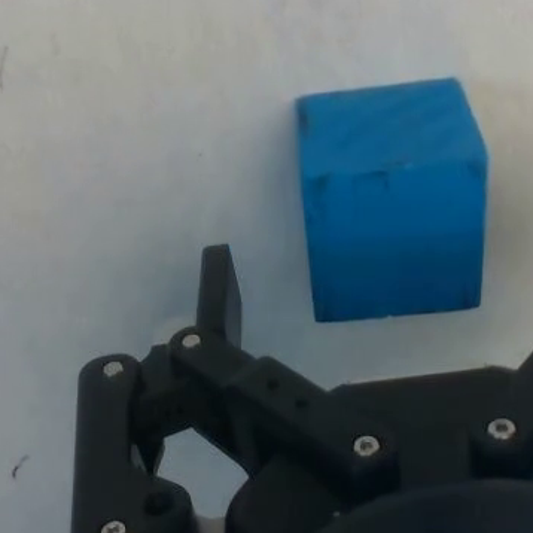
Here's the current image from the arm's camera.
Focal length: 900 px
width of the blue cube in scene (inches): 1.9
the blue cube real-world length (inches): 2.6
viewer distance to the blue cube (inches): 9.3
